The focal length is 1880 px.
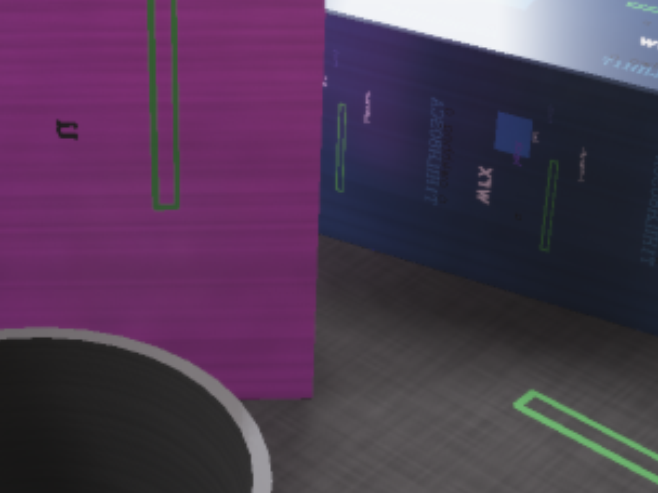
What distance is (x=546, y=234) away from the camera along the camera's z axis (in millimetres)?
507

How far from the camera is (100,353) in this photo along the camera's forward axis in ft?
1.093

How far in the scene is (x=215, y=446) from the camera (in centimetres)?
32.4

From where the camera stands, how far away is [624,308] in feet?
1.665
